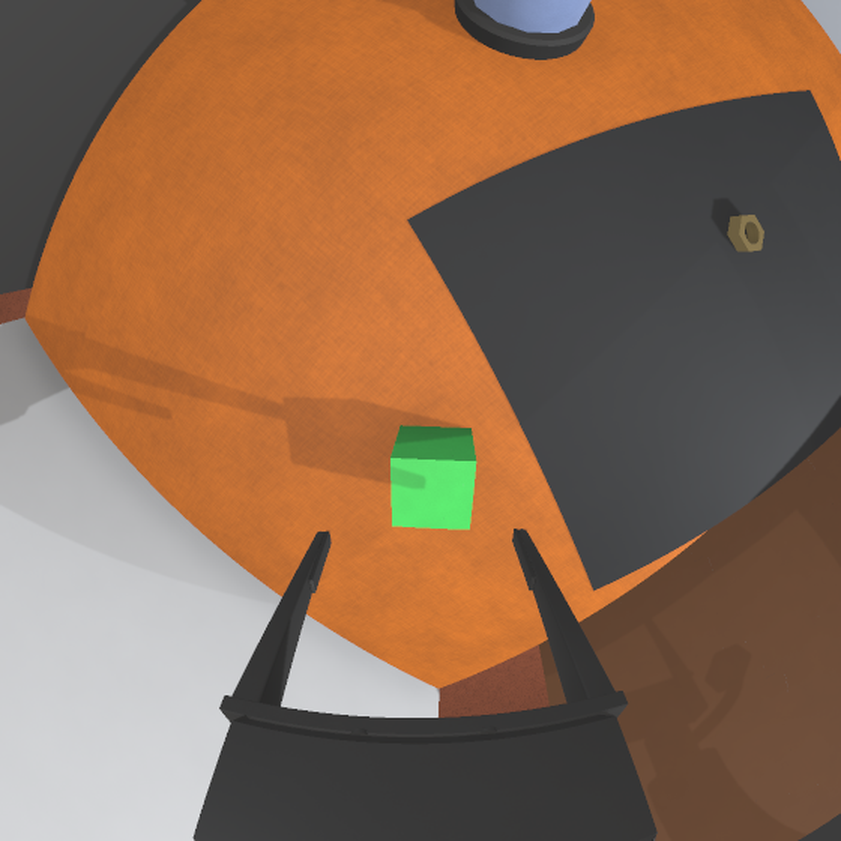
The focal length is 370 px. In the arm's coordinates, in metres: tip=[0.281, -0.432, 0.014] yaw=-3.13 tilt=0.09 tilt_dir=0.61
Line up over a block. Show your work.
Block: at (433, 478)
Going straight down, the gripper lands at: (425, 500)
Gap right in the image ≈ 0.004 m
Gap up in the image ≈ 0.015 m
Image right, in the arm's axes = (cos(yaw), sin(yaw)) = (cos(-3.13), sin(-3.13)) = (-1.000, -0.012)
Image up, in the arm's axes = (-sin(yaw), cos(yaw)) = (0.012, -1.000)
Move = gap right × image right + gap up × image up = 0.004 × (-1.000, -0.012) + 0.015 × (0.012, -1.000) = (-0.004, -0.015) m
Goal = tip + move = (0.281, -0.432) + (-0.004, -0.015) = (0.277, -0.447) m
Length of the move = √((-0.004)² + (-0.015)²) = 0.016 m
Already lined up (within 0.02 m)? 0.016 < 0.02, so yes
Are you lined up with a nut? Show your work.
Nut: at (751, 233)
Going straight down, the gripper lands at: (425, 500)
Gap right in the image ≈ 0.232 m
Gap up in the image ≈ 0.181 m
Image right, in the arm's axes = (cos(yaw), sin(yaw)) = (cos(-3.13), sin(-3.13)) = (-1.000, -0.012)
Image up, in the arm's axes = (-sin(yaw), cos(yaw)) = (0.012, -1.000)
Move = gap right × image right + gap up × image up = 0.232 × (-1.000, -0.012) + 0.181 × (0.012, -1.000) = (-0.230, -0.184) m
Goal = tip + move = (0.281, -0.432) + (-0.230, -0.184) = (0.051, -0.616) m
Length of the move = √((-0.230)² + (-0.184)²) = 0.295 m
Lined up (within 0.02 m)? 0.295 ≥ 0.02, so no
